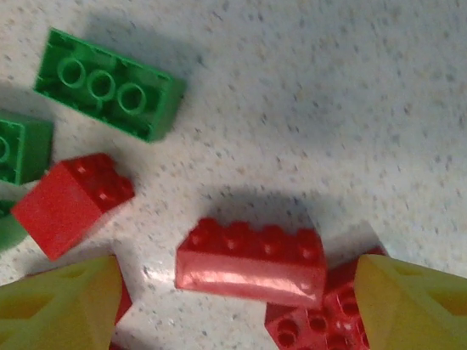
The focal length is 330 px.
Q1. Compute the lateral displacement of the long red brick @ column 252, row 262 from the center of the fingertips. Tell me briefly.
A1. Approximately 7 mm right.

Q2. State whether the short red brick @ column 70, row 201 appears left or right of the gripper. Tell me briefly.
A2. Should be left.

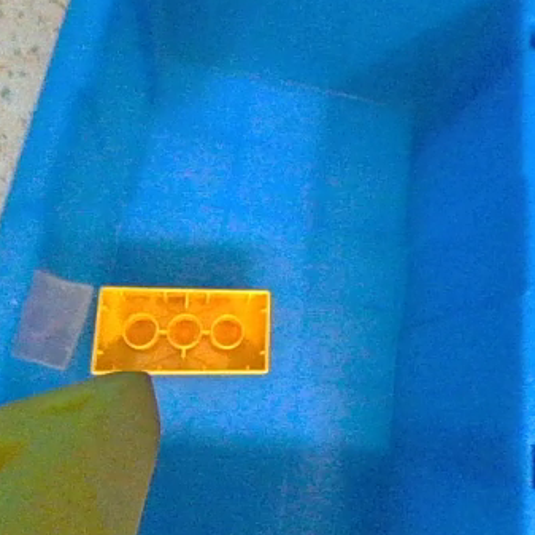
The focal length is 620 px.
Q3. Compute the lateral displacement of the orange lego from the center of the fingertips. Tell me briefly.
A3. Approximately 67 mm left.

